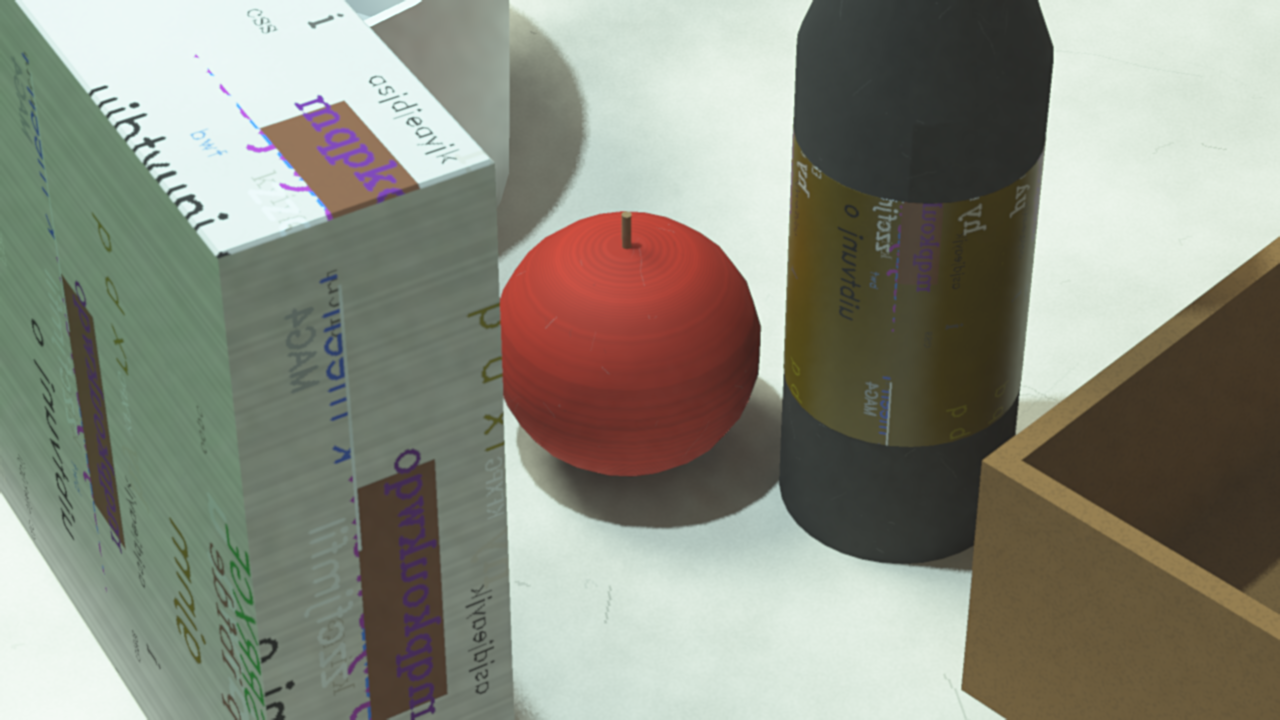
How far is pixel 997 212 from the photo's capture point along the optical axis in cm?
75.0

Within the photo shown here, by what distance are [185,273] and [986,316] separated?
0.748 ft

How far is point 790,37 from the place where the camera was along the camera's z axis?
39.14 inches

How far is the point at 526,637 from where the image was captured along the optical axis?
2.611ft

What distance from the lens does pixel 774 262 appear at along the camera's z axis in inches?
35.80

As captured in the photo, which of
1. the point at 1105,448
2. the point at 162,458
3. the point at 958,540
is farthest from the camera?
the point at 958,540

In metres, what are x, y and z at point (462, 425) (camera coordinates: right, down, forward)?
(-0.036, 0.013, 0.655)

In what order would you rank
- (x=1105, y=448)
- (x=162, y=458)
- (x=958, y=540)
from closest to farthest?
(x=162, y=458), (x=1105, y=448), (x=958, y=540)

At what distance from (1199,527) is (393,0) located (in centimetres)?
31.3

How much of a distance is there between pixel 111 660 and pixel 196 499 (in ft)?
0.440

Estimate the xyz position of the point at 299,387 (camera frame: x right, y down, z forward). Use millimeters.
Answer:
(-66, 5, 625)

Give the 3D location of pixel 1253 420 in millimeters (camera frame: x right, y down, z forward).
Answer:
(157, 15, 823)

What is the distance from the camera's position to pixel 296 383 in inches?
24.57

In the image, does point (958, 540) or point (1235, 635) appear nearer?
point (1235, 635)

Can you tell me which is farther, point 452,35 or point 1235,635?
point 452,35

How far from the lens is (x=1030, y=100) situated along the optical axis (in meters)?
0.736

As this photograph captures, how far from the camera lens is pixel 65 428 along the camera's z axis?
2.453 feet

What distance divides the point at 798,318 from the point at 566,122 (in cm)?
19.3

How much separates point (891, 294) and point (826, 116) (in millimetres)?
48

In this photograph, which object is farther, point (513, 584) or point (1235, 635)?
point (513, 584)

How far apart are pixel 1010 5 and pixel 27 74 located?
0.219 meters

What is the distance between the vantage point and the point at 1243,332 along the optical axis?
79.3cm

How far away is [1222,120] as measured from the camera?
96.1 centimetres
